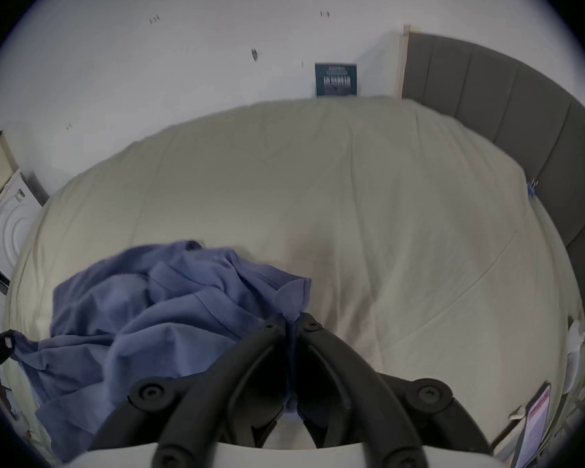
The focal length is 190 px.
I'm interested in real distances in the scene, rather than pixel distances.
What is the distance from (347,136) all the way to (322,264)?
27.8cm

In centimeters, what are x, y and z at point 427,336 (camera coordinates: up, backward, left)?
(-9.6, -13.7, -12.6)

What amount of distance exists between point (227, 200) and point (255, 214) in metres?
0.053

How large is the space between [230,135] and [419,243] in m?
0.434

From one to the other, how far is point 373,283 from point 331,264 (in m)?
0.046

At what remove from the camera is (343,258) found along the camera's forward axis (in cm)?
19.2

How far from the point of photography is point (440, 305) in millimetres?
150

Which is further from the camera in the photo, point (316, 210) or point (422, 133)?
point (422, 133)

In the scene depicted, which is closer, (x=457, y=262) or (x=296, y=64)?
(x=457, y=262)

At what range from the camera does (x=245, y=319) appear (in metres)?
0.139

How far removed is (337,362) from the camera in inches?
2.41

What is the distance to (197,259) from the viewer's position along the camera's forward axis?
0.564ft

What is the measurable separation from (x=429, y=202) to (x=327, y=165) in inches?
6.29

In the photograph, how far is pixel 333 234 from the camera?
0.687 ft

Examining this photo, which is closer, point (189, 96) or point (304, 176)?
point (304, 176)

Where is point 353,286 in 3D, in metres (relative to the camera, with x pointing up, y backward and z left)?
(-0.050, -0.175, -0.058)

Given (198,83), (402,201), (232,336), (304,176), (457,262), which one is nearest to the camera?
(232,336)

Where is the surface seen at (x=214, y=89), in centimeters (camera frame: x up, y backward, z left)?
(55.9, -57.4, 29.9)

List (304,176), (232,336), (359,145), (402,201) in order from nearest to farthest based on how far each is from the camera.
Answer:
(232,336)
(402,201)
(304,176)
(359,145)

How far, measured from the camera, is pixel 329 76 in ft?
1.984

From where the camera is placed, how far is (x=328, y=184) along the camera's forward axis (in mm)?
257

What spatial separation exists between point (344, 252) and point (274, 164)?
18.5cm

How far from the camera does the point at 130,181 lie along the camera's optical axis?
0.346 meters
